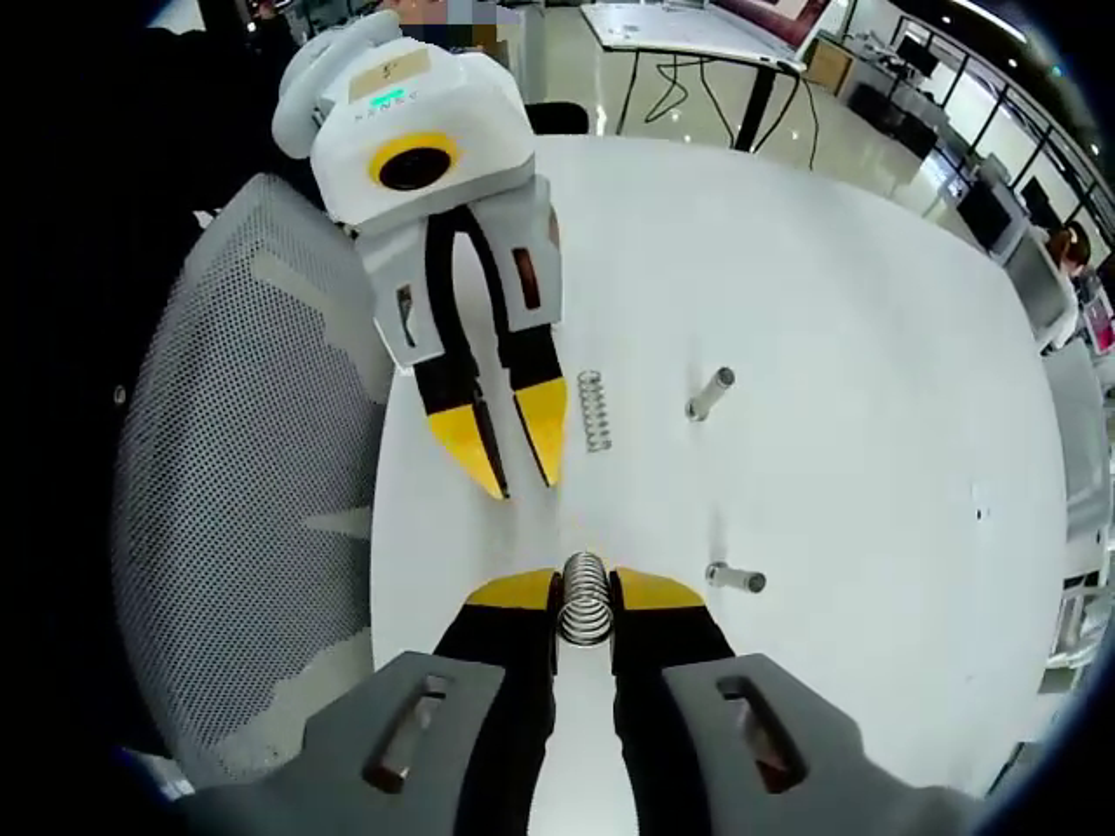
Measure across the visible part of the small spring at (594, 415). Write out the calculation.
True size ≈ 5.7 cm
Edges: (588, 369), (600, 451)
Size in pixels = √((600 - 588)² + (451 - 369)²) = 83 px
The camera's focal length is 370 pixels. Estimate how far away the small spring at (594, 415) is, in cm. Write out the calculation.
Distance from the camera = focal length · true size / size in pixels = 370 · 5.7 / 83 = 25.4 cm
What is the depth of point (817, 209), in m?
0.329
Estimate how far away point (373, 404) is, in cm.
26.8
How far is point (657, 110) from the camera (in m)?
0.662
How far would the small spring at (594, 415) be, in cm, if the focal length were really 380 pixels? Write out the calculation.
Distance from the camera = focal length · true size / size in pixels = 380 · 5.7 / 83 = 26.1 cm
